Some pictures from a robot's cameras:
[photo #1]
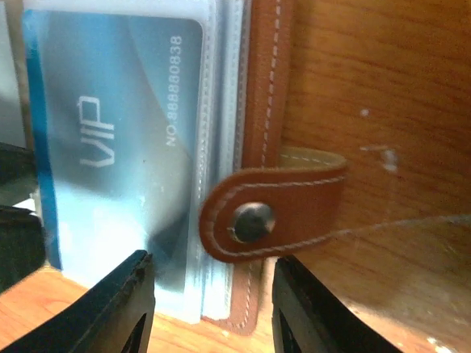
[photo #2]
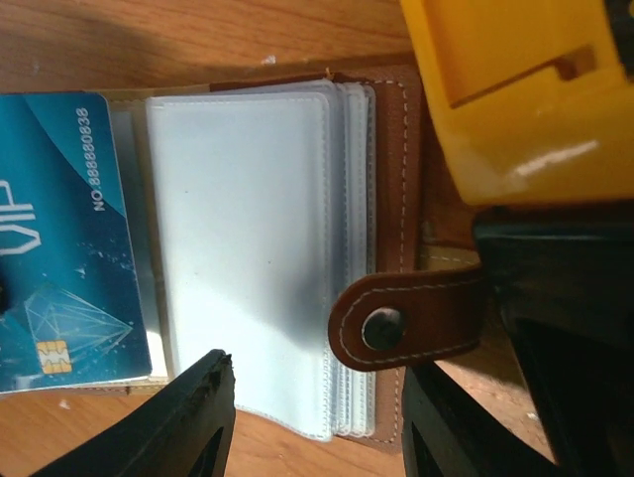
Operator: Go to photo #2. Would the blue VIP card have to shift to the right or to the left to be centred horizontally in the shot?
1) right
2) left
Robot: 1)
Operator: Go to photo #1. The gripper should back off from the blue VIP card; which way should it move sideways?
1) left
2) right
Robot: 2)
